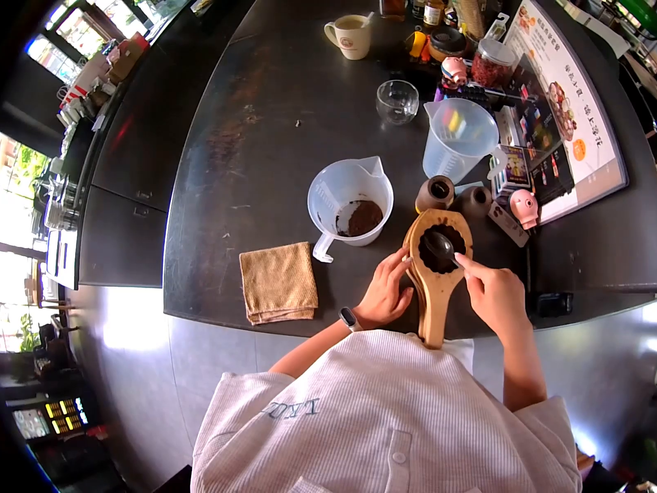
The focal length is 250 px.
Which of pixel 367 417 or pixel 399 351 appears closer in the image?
pixel 367 417

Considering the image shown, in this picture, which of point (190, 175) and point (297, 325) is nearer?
point (297, 325)

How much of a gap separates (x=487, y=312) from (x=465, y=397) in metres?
0.111

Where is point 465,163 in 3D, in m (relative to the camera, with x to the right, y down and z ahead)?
(0.277, -0.174, 0.446)

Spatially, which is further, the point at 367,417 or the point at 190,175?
the point at 190,175

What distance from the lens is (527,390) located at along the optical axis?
227mm

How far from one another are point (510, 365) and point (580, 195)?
0.270 meters

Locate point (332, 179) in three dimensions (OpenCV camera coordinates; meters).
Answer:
(0.004, -0.101, 0.374)

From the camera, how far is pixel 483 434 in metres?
0.166

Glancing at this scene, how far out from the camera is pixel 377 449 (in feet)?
0.566

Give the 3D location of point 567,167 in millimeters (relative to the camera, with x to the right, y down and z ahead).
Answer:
(362, -127, 244)

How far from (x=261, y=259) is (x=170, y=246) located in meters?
0.297

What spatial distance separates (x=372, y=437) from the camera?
7.31 inches

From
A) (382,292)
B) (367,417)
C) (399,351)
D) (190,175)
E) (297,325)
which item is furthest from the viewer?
(190,175)

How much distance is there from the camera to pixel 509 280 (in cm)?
25.2

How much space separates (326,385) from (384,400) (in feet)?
0.226

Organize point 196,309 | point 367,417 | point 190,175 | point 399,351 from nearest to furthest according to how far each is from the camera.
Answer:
point 367,417 → point 399,351 → point 196,309 → point 190,175

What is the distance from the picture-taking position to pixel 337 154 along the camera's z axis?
1.700ft

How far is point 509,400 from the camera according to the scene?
0.834 ft

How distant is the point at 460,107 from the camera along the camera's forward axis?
0.377 m

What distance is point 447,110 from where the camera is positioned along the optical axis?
0.435 metres

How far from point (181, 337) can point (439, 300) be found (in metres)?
1.816

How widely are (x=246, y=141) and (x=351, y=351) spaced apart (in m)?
0.522
